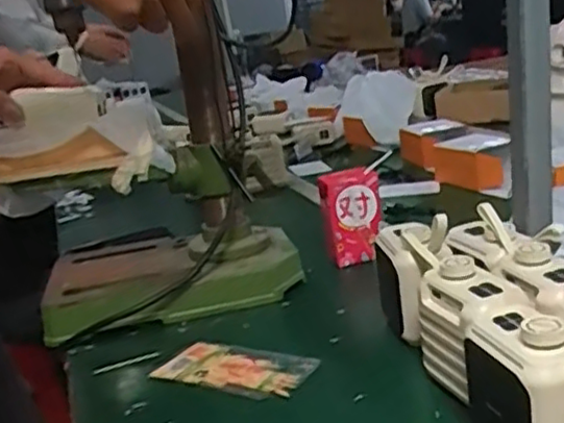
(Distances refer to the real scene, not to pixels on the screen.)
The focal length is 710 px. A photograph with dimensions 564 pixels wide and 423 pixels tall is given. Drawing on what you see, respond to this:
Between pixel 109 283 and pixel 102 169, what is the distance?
14.2cm

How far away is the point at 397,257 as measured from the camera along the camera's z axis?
0.61 m

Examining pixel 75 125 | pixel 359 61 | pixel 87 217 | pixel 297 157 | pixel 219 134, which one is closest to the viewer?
pixel 75 125

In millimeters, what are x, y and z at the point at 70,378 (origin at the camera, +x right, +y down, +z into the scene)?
(-201, 159, 686)

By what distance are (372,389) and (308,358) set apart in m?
0.08

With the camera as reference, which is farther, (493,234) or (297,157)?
(297,157)

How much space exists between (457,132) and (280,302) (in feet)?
1.99

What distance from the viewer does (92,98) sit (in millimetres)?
738

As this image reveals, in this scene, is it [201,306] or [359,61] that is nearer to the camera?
[201,306]

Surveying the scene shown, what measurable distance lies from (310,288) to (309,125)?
2.728 feet

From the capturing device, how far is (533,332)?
1.365 ft

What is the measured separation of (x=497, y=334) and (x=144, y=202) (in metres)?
0.94

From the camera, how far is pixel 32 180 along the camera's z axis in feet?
2.40

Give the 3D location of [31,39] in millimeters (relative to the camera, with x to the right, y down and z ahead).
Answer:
(-717, -495, 2080)

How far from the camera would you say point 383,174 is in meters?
1.23

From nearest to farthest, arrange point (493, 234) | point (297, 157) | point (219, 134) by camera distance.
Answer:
1. point (493, 234)
2. point (219, 134)
3. point (297, 157)

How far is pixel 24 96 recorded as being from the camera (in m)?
0.75

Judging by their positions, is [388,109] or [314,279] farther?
[388,109]

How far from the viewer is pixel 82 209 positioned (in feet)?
4.34

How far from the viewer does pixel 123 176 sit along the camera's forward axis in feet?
2.39

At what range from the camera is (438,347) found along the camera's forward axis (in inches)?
21.99

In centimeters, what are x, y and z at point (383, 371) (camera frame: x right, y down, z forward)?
(8.5, 13.5, 59.5)

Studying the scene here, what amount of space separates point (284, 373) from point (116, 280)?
0.945 ft
